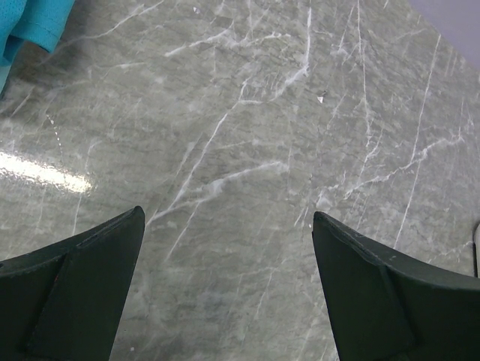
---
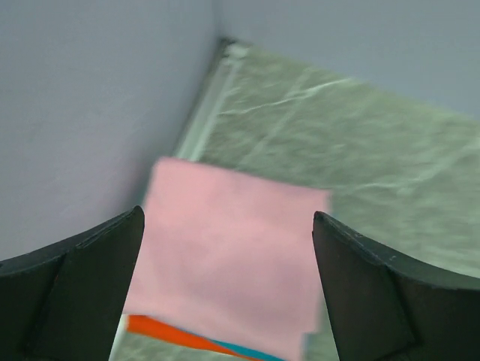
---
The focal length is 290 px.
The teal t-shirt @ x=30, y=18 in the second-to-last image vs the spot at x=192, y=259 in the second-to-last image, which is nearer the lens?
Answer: the teal t-shirt @ x=30, y=18 in the second-to-last image
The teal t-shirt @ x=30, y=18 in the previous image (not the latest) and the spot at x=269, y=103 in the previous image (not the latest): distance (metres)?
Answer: ~0.223 m
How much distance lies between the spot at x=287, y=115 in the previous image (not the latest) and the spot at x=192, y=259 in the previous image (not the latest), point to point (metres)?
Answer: ~0.189 m
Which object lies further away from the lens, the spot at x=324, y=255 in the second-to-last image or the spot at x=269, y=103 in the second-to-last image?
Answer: the spot at x=269, y=103 in the second-to-last image
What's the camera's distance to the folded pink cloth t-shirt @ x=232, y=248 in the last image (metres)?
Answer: ~0.368 m
